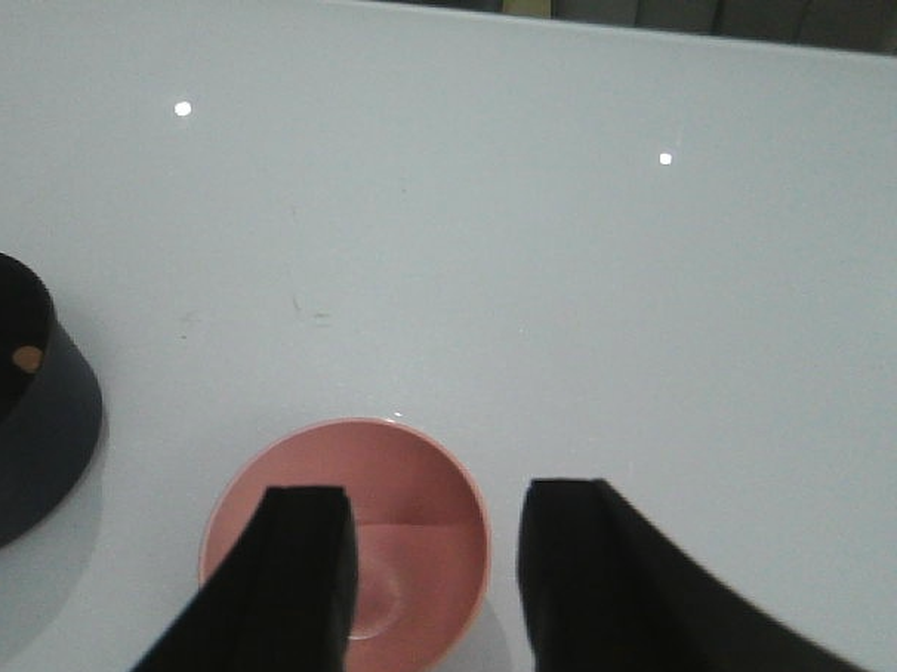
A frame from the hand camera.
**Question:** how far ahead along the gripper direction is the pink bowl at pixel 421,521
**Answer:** 22.1 cm

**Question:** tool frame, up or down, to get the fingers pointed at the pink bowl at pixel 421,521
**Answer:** down

